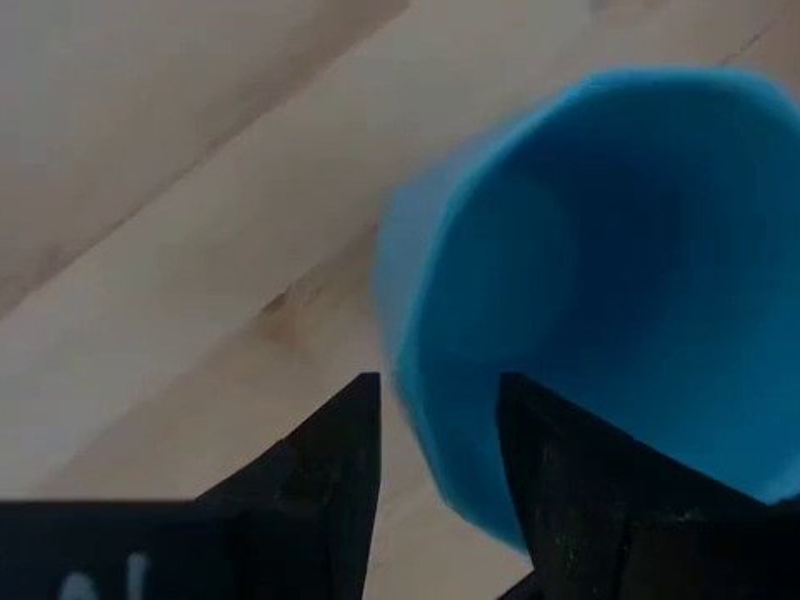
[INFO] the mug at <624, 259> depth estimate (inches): 6.2
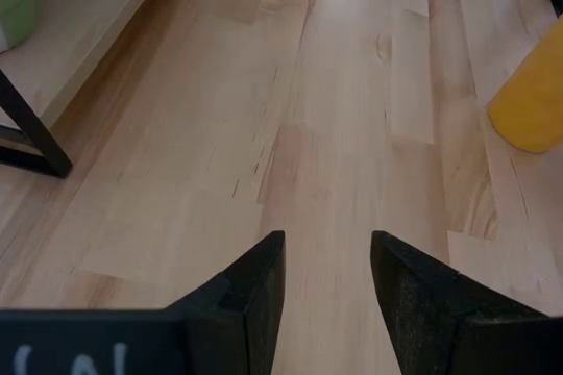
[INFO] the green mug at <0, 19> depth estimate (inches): 6.9
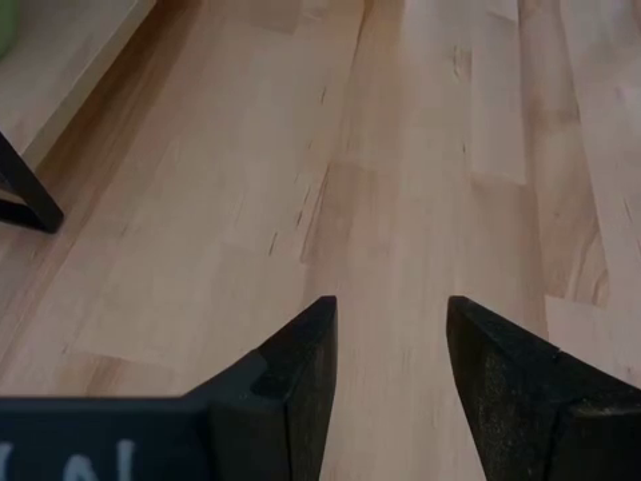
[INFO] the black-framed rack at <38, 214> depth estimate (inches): 7.6
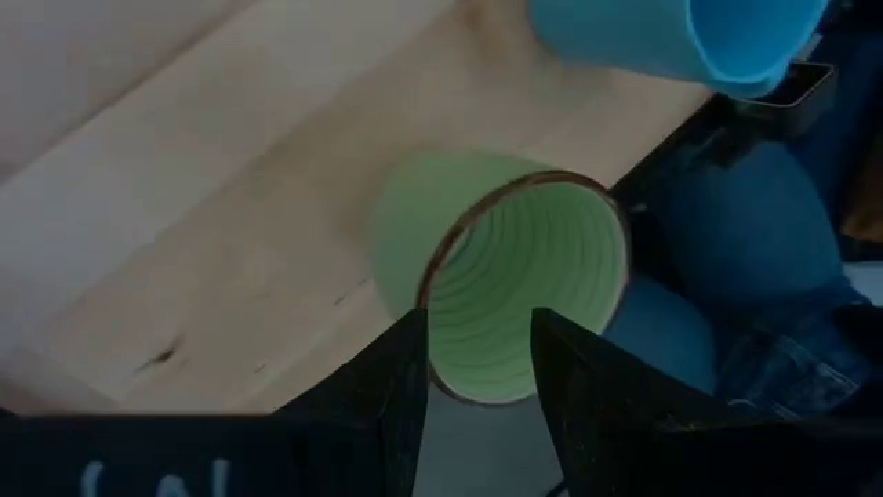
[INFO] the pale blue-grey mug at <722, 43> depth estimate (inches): 7.3
